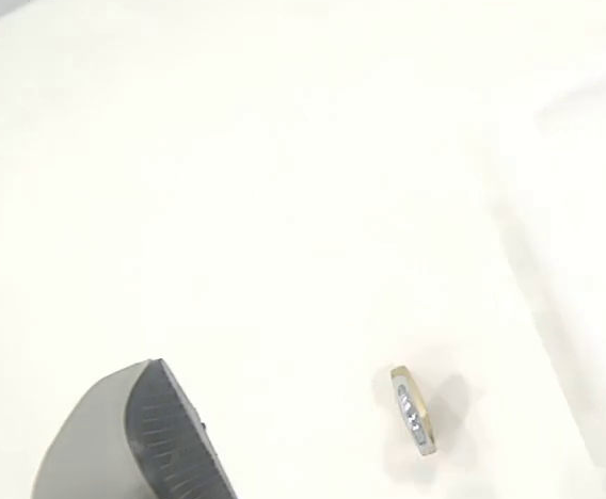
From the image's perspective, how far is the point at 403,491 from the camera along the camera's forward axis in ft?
0.805

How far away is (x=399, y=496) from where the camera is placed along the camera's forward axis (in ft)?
0.805

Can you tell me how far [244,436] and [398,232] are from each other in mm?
133

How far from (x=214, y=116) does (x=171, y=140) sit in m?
0.026

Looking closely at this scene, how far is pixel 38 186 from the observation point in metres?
0.312

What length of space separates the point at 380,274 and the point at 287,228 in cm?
5.4

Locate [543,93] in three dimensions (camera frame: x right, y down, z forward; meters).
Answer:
(0.109, -0.073, 0.233)

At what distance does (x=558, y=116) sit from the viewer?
0.233m

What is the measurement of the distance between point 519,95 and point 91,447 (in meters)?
0.219

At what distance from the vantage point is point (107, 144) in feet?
1.019

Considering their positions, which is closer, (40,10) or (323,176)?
(323,176)

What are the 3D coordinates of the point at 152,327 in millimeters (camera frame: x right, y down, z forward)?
(-77, 41, 286)

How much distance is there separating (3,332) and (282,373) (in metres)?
0.147

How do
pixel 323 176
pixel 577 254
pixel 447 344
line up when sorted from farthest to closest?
pixel 323 176, pixel 447 344, pixel 577 254

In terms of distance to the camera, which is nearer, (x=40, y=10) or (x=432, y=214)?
(x=432, y=214)

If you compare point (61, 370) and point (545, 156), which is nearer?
point (545, 156)

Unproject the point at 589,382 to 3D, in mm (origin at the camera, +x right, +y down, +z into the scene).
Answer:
(148, 67, 238)

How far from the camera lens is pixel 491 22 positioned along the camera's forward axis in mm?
289

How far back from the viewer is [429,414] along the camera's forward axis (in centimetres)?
25.1

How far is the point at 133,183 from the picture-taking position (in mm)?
304

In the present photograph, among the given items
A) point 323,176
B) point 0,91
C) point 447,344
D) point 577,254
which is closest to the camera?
point 577,254

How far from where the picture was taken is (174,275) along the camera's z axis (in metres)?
0.290

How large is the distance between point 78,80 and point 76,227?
7.9 cm
